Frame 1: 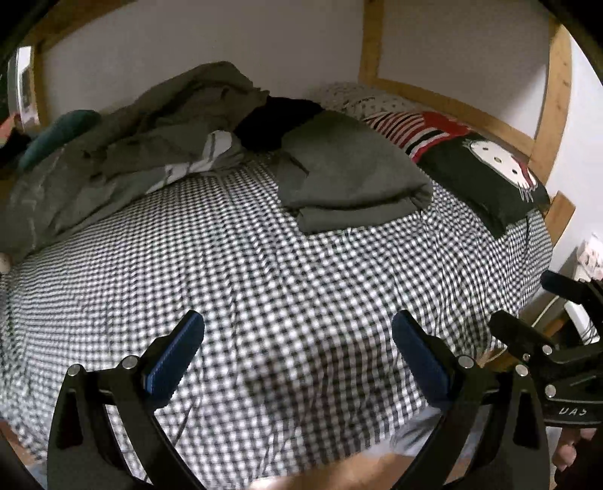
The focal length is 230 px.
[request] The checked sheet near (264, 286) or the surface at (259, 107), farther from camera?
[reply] surface at (259, 107)
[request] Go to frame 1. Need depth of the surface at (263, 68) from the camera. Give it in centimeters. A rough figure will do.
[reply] 84
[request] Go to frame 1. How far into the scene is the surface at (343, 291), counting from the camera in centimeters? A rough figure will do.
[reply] 28
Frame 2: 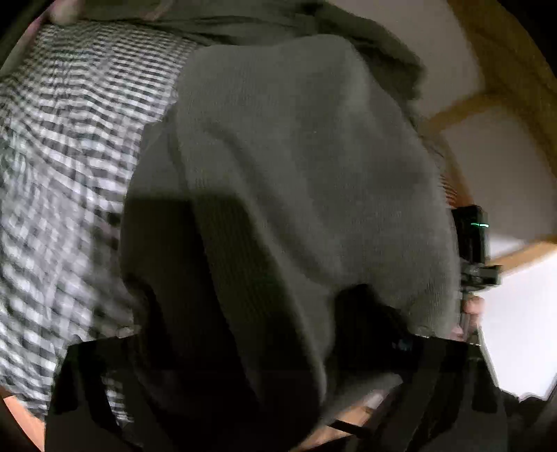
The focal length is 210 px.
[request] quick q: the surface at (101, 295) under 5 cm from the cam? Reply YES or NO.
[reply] NO
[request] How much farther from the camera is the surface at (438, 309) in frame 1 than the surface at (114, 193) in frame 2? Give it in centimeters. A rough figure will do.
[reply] 15
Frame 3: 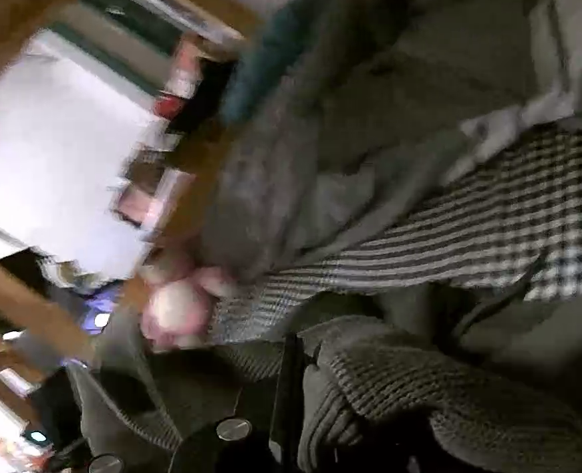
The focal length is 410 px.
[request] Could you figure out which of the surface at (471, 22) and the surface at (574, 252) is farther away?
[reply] surface at (471, 22)
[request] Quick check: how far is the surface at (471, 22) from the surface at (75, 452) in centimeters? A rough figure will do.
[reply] 58
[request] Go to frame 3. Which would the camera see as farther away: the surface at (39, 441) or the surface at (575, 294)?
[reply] surface at (39, 441)
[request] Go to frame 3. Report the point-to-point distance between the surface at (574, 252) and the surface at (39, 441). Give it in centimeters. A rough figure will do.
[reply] 54
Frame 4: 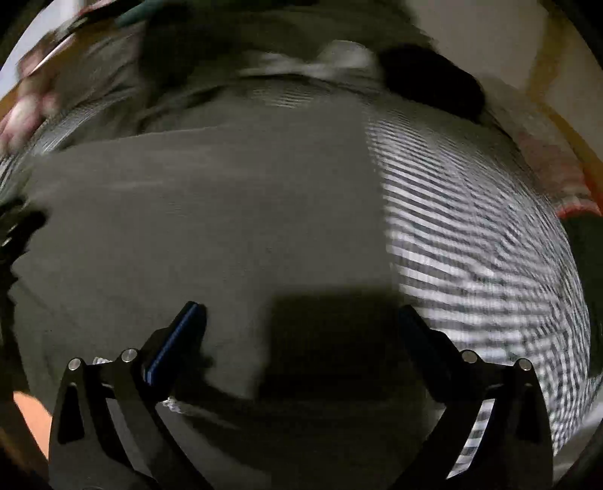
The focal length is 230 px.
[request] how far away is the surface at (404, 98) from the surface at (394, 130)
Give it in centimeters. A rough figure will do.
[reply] 22
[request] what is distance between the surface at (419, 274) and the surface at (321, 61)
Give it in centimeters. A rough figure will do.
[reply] 39
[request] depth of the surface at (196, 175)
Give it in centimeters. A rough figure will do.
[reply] 19
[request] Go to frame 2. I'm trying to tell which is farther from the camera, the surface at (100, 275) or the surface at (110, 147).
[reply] surface at (110, 147)
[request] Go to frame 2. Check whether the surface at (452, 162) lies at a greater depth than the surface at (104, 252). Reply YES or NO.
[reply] YES
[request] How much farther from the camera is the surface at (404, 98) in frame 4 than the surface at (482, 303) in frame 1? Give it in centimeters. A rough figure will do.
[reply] 14
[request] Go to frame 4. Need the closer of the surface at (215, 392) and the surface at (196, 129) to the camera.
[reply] surface at (215, 392)
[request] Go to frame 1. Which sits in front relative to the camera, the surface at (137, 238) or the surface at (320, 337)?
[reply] surface at (320, 337)
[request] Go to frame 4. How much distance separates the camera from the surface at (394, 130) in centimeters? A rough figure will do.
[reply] 29
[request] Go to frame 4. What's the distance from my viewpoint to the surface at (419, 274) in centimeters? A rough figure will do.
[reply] 16
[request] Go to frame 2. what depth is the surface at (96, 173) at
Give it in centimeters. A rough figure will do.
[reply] 11
